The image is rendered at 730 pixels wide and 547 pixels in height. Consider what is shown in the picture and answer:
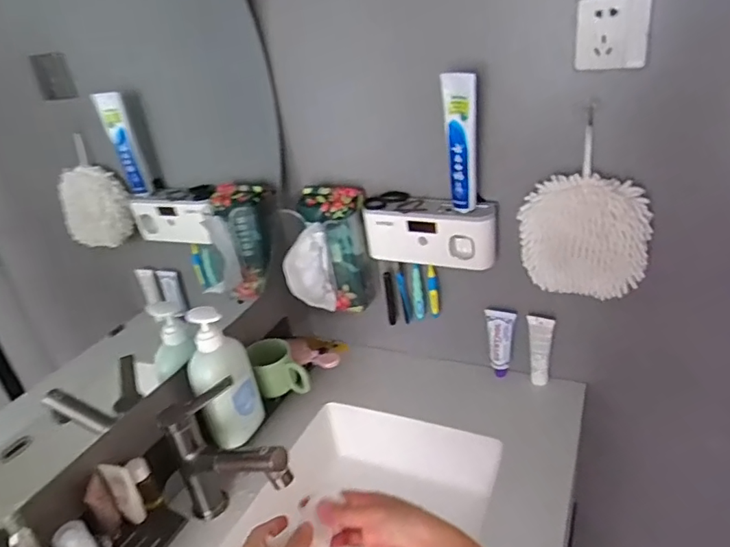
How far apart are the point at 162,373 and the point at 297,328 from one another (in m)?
0.323

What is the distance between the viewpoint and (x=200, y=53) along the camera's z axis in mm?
1151

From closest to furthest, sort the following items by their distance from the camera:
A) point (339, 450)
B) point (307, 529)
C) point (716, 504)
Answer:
point (307, 529) → point (339, 450) → point (716, 504)

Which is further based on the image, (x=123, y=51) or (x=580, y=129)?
(x=123, y=51)

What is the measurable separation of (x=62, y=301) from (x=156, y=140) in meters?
0.698

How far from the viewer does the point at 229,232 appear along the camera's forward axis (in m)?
0.964

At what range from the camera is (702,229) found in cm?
60.6

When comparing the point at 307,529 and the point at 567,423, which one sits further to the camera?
the point at 567,423

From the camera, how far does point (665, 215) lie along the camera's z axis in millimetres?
671

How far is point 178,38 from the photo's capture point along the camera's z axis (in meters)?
1.141

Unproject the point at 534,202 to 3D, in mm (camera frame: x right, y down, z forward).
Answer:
(246, -103, 759)

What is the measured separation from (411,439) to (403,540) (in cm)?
43.1

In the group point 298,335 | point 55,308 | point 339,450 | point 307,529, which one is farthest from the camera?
point 55,308

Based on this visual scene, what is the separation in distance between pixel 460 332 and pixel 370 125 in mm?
432

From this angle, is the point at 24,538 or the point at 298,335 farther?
the point at 298,335

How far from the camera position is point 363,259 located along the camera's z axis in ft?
3.050

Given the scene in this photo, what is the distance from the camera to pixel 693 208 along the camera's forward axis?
602 millimetres

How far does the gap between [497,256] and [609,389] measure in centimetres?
76.1

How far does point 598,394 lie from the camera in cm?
144.0

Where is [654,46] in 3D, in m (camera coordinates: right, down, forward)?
(0.339, -0.265, 0.606)

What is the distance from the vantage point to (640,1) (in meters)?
0.632

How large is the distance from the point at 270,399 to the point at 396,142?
0.514 meters

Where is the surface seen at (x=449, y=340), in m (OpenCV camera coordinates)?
(0.160, 0.127, 1.001)
